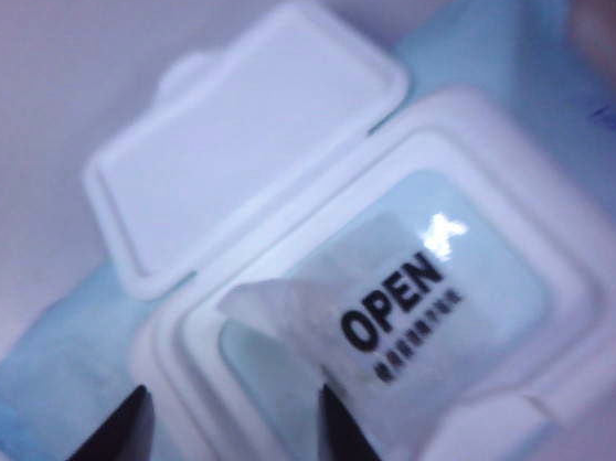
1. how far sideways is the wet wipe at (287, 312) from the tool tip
0.4 inches to the right.
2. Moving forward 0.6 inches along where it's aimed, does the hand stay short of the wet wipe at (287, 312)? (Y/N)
Y.
